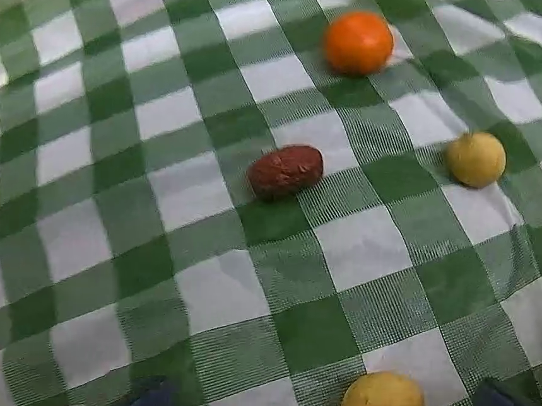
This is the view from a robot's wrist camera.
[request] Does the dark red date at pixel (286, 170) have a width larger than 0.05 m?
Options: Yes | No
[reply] No
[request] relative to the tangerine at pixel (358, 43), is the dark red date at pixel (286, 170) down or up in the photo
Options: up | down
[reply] down
